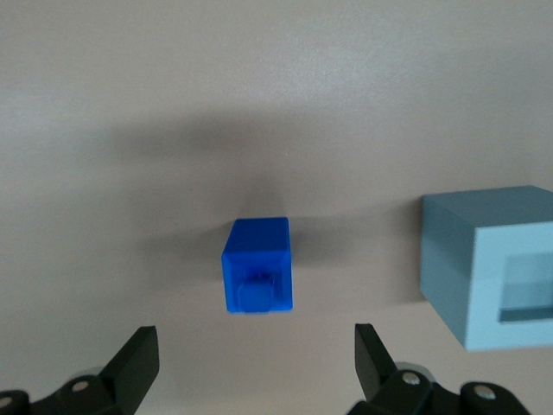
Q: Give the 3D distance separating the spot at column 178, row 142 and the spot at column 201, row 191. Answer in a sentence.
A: The vector from the spot at column 178, row 142 to the spot at column 201, row 191 has a length of 0.043 meters.
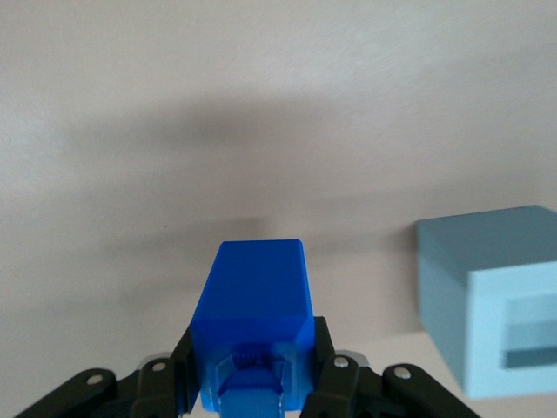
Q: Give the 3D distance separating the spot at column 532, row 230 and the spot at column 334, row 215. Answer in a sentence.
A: The vector from the spot at column 532, row 230 to the spot at column 334, row 215 has a length of 0.129 meters.
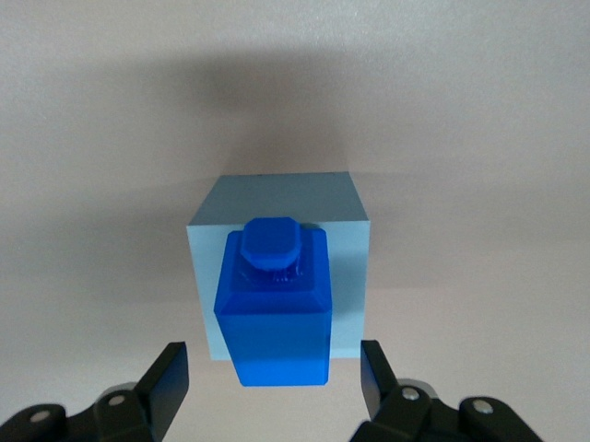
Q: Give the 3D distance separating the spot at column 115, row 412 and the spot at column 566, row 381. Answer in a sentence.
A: The vector from the spot at column 115, row 412 to the spot at column 566, row 381 has a length of 0.394 meters.
